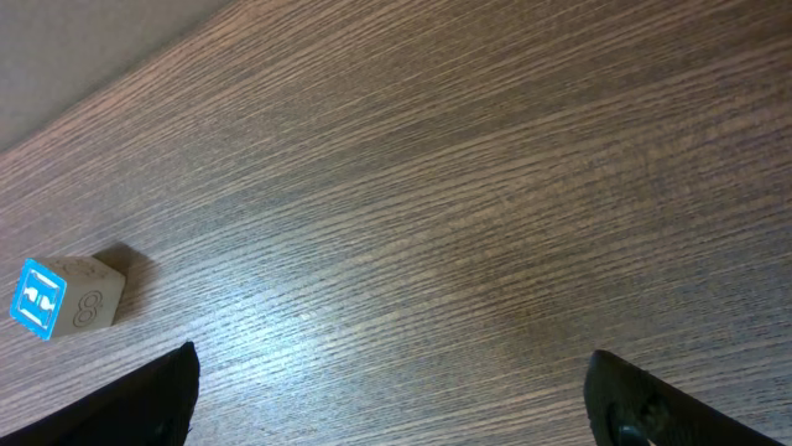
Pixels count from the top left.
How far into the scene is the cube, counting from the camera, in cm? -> 18.1 centimetres
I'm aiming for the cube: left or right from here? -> left
